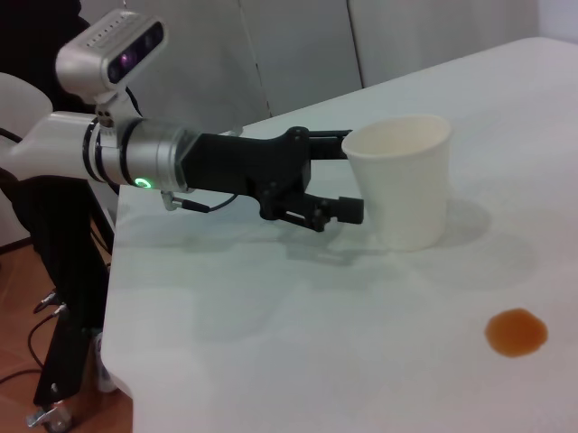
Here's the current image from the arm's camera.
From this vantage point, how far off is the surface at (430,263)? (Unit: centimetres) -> 38.3 cm
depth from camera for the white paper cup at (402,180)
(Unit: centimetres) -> 36.3 cm
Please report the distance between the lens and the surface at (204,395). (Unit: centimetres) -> 32.2 cm
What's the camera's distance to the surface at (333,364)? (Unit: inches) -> 12.6 in
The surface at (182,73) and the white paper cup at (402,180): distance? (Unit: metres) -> 1.743 m
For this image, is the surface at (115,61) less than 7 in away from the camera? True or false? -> false
